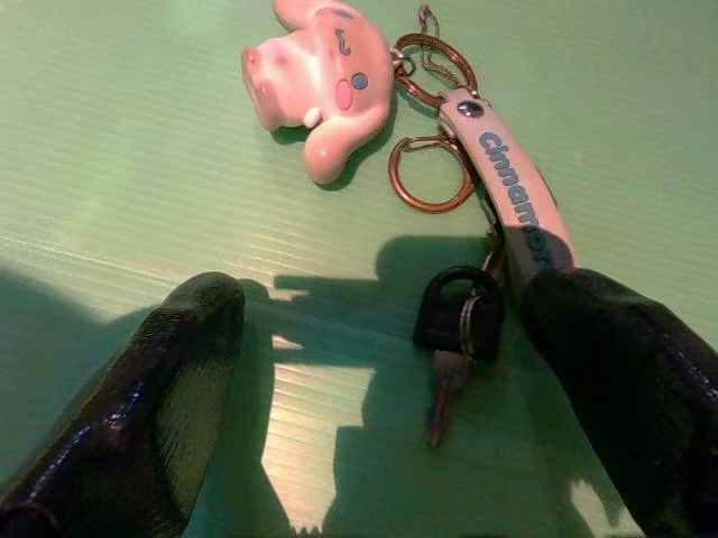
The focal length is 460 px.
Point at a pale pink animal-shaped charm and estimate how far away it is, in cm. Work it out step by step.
Location: (322, 77)
Endpoints: (268, 129), (367, 21)
Apparent size = √((367 - 268)² + (129 - 21)²) = 147 px
Physical size ≈ 3.5 cm
Depth = focal length · physical size / apparent size = 460 · 3.5 / 147 = 11.0 cm
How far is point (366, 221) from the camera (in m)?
0.113
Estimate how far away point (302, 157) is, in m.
0.117
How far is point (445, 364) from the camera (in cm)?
10.1
